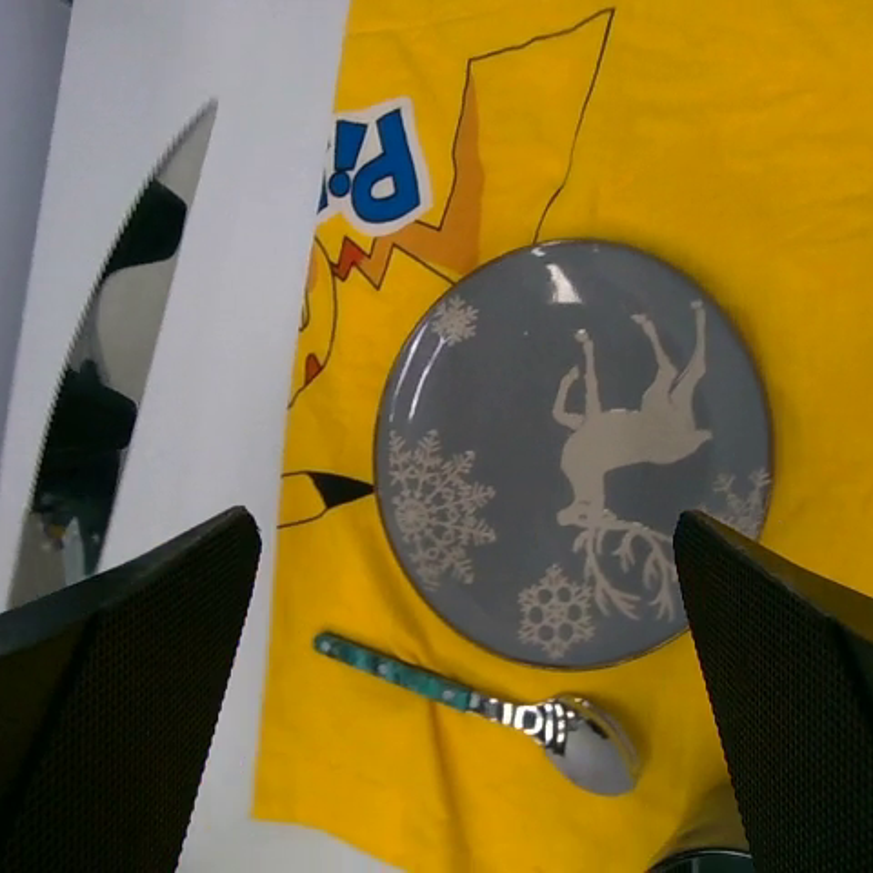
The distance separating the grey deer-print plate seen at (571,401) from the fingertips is 224 millimetres.
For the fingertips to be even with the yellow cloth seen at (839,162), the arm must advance 211 millimetres.
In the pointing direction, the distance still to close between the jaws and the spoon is 24 millimetres.
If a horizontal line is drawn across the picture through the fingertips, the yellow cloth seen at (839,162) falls above it.
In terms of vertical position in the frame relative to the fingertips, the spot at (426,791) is further down.
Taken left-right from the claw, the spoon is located 52 millimetres right.
